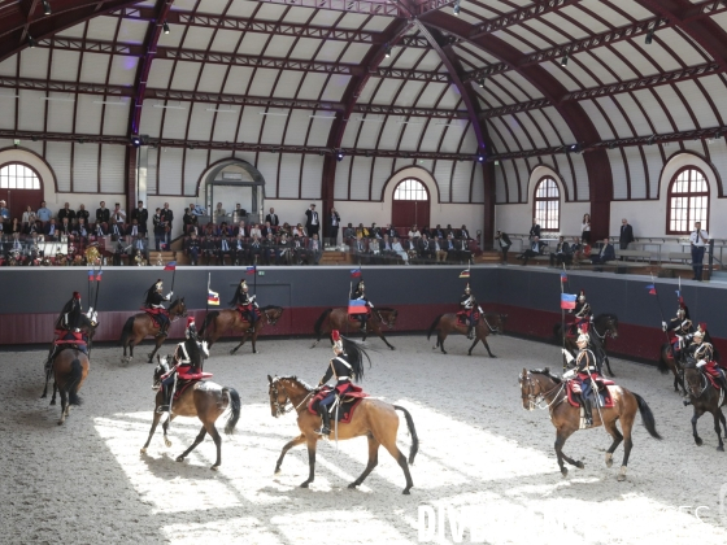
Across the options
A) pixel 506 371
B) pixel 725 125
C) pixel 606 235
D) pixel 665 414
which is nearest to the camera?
pixel 665 414

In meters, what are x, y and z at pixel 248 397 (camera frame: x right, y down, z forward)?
(-2.30, 2.51, 15.87)

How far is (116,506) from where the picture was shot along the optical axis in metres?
9.49

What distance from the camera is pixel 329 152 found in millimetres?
36349

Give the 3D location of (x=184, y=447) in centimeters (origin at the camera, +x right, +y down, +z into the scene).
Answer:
(-278, 272, 1233)

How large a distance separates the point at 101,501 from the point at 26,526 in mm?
1054

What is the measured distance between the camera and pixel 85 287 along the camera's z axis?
73.9 feet

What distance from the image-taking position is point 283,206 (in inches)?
1468

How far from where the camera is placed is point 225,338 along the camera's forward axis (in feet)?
80.4

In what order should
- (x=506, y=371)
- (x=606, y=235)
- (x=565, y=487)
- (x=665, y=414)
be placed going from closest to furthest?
(x=565, y=487), (x=665, y=414), (x=506, y=371), (x=606, y=235)

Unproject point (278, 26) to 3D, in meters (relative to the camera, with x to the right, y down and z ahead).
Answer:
(-3.10, -8.98, 28.92)

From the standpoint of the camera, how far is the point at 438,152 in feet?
129

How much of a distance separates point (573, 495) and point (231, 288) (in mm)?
15932

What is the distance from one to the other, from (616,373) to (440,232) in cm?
1779

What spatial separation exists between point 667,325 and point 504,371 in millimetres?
4010

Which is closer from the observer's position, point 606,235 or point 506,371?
point 506,371

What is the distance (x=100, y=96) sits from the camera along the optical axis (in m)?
32.0

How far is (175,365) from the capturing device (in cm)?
1171

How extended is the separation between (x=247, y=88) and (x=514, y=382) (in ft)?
66.4

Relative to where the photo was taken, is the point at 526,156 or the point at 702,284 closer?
the point at 702,284

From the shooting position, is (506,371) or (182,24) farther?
(182,24)

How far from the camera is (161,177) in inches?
1374

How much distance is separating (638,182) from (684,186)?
228 cm
